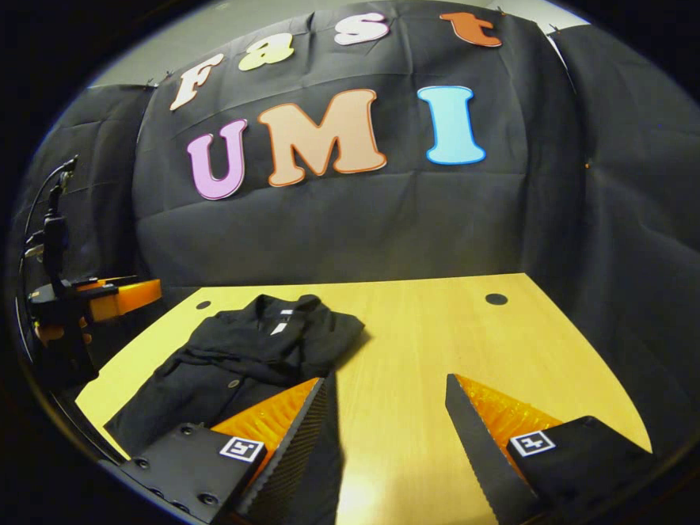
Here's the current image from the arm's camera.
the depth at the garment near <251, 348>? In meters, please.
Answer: 0.47 m
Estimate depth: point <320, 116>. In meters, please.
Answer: 0.67 m
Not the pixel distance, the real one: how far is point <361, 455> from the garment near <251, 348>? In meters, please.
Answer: 0.32 m
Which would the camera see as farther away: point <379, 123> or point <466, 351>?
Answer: Point <379, 123>
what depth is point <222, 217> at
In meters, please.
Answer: 0.85 m
